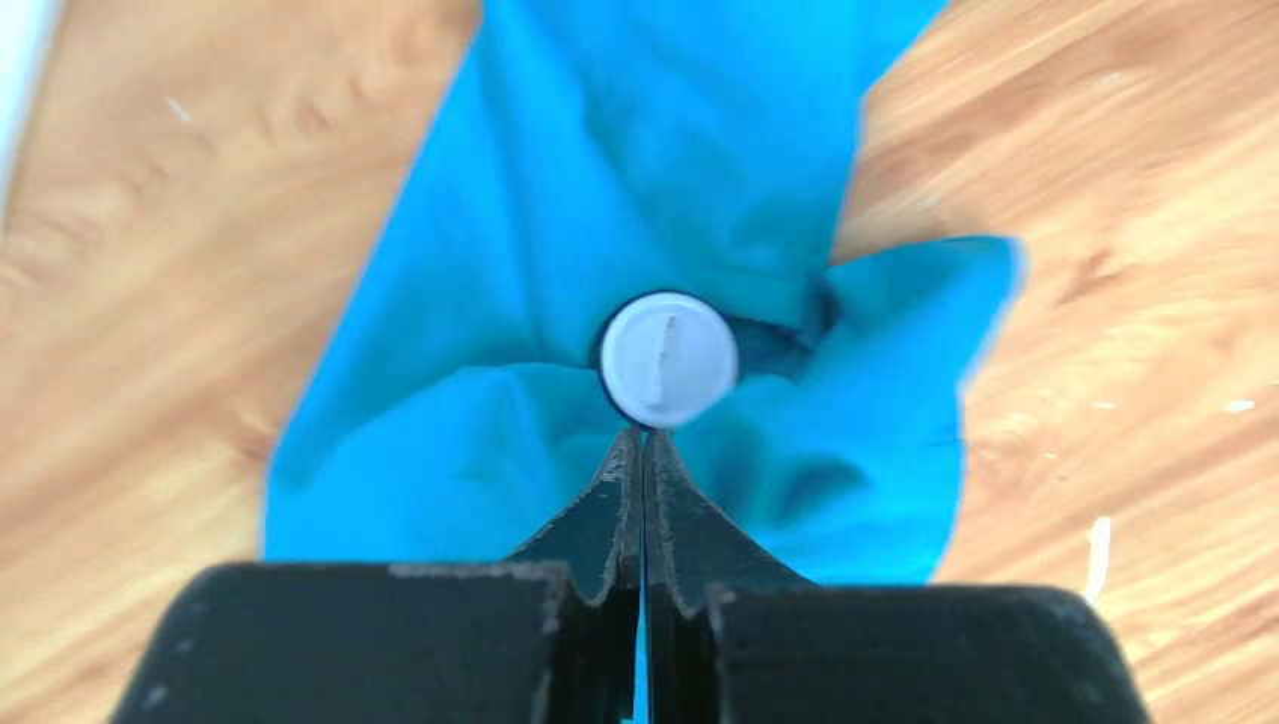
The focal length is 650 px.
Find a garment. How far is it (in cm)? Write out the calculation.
Location: (628, 174)
Edges: (367, 270), (1009, 296)
Apparent span = sqrt((1009 - 367)^2 + (296 - 270)^2) = 643 px
True span ≈ 19.8 cm
Depth = focal length * true span / apparent span = 650 * 19.8 / 643 = 20.0 cm
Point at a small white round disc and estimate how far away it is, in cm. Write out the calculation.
Location: (668, 347)
Edges: (608, 392), (724, 322)
Apparent span = sqrt((724 - 608)^2 + (392 - 322)^2) = 135 px
True span ≈ 4.3 cm
Depth = focal length * true span / apparent span = 650 * 4.3 / 135 = 20.7 cm
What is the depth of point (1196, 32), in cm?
20.7
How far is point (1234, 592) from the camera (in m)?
0.229
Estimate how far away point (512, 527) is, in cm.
21.4
